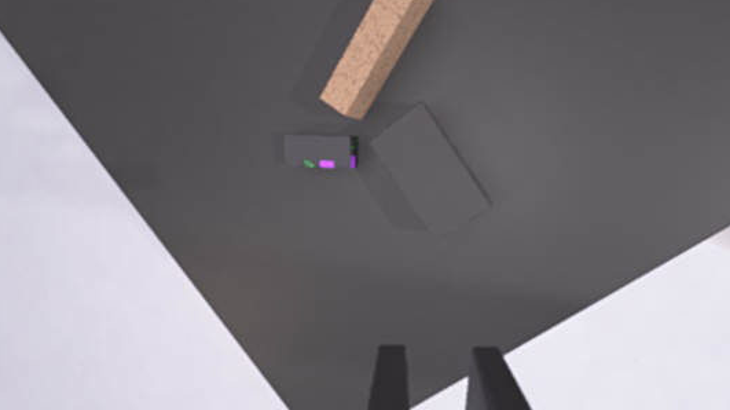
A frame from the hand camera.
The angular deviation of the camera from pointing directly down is 19°.
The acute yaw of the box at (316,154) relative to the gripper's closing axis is 1°.
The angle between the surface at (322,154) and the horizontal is 0°.
